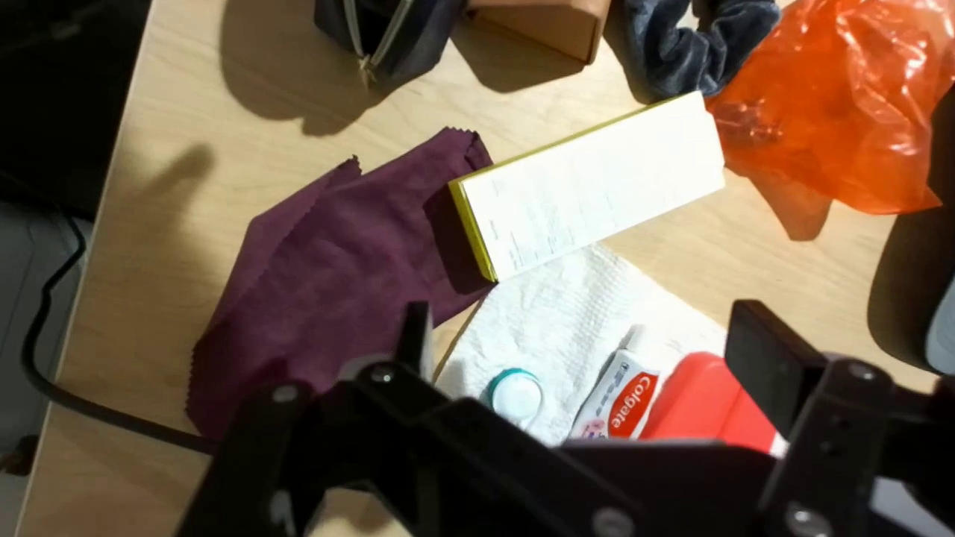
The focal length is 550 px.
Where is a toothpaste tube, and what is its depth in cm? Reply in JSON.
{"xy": [612, 402], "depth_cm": 30.9}
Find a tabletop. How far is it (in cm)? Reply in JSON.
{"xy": [178, 98], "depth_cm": 25.3}
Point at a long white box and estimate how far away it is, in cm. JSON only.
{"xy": [596, 186], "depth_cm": 26.6}
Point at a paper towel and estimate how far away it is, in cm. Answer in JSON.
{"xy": [559, 314], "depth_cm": 30.6}
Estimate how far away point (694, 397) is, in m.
0.316
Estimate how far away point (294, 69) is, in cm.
26.2
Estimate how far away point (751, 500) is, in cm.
8.4
